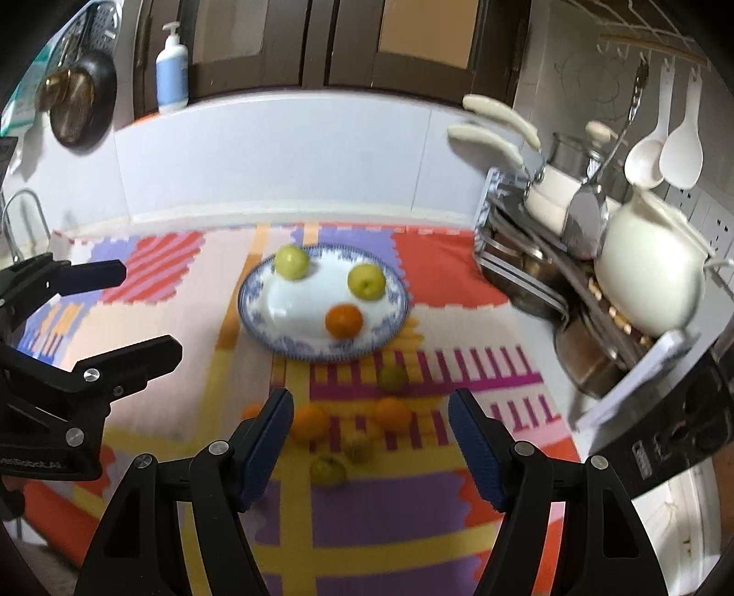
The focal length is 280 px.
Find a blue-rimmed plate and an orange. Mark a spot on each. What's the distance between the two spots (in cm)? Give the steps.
Blue-rimmed plate: at (257, 317), depth ≈ 31.8 cm
Orange: at (343, 320), depth ≈ 30.3 cm
Offset across the image ≈ 10.6 cm
Depth offset = 31.8 − 30.3 = 1.5 cm
Total distance = √(offset across the image² + depth offset²) = √(10.6² + 1.5²) = 10.7 cm
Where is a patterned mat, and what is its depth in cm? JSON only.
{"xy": [413, 518], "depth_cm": 18.9}
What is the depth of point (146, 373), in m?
0.088
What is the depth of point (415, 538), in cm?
17.5
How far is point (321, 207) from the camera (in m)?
0.469
